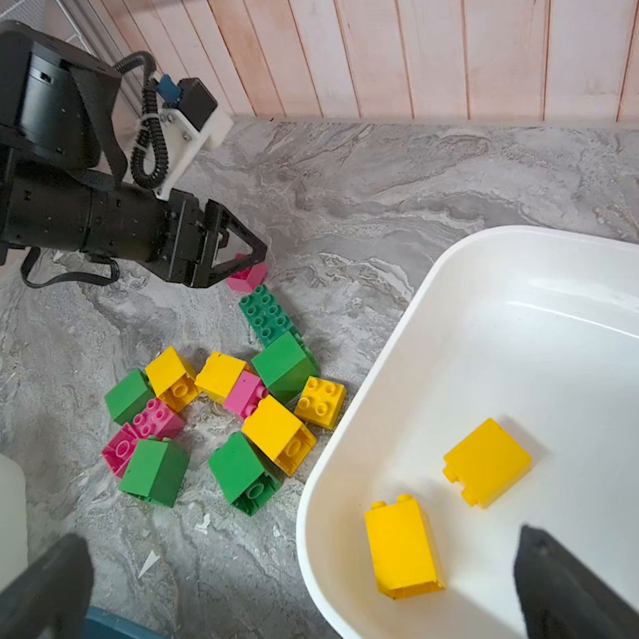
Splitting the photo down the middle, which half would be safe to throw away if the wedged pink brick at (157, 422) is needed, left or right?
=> right
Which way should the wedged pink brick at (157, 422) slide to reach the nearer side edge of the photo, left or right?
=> left
